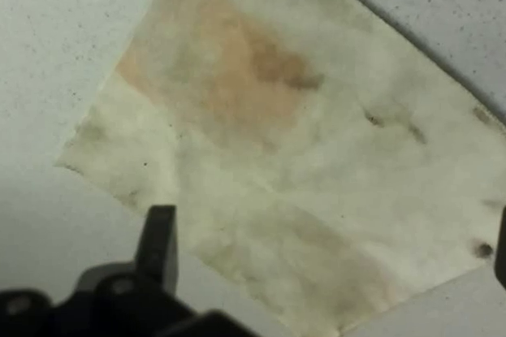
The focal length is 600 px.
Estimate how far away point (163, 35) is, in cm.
39.7
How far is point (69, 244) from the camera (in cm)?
60.9
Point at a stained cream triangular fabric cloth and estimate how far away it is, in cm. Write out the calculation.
Pixel: (276, 120)
Endpoints: (137, 28), (461, 273)
Apparent size = √((461 − 137)² + (273 − 28)²) = 406 px
Real size ≈ 28.4 cm
Distance = focal length × real size / apparent size = 600 × 28.4 / 406 = 42.0 cm
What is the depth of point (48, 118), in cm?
49.6
